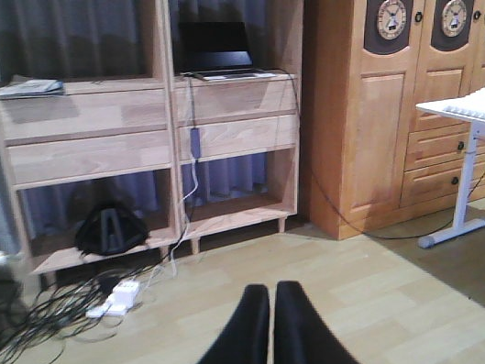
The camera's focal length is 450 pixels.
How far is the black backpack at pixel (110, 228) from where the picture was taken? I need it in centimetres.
roughly 170.5 cm
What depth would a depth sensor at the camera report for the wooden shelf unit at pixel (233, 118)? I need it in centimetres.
roughly 193.0 cm
